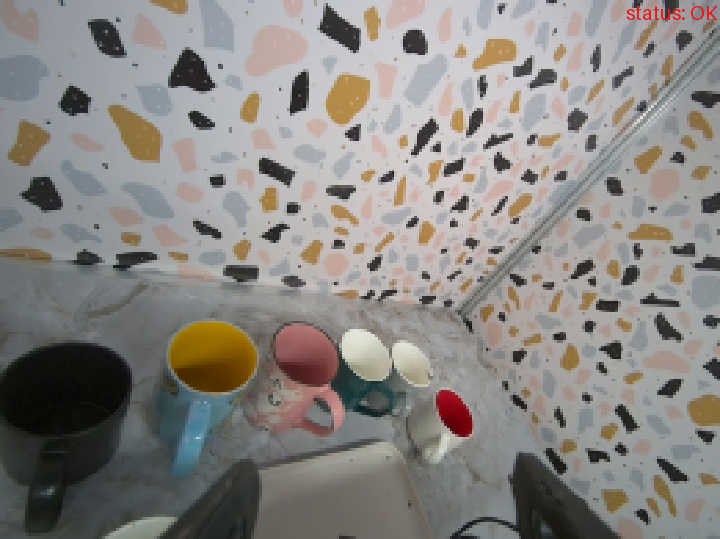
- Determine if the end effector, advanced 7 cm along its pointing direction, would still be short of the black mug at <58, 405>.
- Yes.
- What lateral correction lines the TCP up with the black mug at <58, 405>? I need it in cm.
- Left by 31.8 cm.
